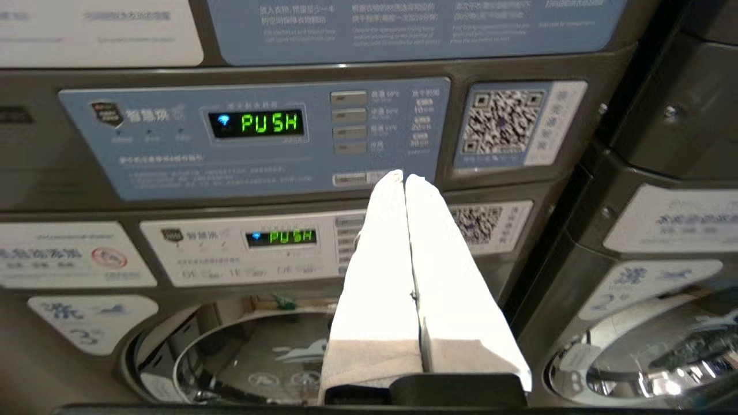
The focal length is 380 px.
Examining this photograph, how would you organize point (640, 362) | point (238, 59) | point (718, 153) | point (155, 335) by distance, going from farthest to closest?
1. point (640, 362)
2. point (155, 335)
3. point (718, 153)
4. point (238, 59)

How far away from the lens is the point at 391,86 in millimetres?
284

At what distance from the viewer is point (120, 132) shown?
0.29m

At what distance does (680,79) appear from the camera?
1.116 ft

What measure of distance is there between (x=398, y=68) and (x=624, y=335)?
0.66m

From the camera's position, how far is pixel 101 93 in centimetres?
26.5

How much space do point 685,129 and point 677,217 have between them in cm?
12.2

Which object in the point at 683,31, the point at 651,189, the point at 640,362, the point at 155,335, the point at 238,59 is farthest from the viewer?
the point at 640,362

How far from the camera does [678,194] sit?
40.8cm

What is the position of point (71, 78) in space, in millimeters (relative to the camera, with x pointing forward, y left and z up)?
(258, 204, 91)

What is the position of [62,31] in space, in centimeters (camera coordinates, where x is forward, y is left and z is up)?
(23.8, 19.4, 11.3)

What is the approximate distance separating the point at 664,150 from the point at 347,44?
13.30 inches

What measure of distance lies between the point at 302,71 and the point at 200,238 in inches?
8.04

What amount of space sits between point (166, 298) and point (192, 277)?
0.06m

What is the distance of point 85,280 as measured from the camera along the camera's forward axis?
41.2 centimetres

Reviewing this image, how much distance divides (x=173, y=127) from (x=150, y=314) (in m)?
0.29

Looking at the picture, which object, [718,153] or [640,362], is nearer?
[718,153]

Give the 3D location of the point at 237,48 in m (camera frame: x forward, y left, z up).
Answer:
(0.252, 0.088, 0.109)

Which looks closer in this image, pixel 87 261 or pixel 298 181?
pixel 298 181

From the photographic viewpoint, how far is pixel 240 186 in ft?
1.09

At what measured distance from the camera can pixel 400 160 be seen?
336mm

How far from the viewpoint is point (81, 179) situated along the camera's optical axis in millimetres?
314

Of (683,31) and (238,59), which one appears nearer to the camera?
(238,59)
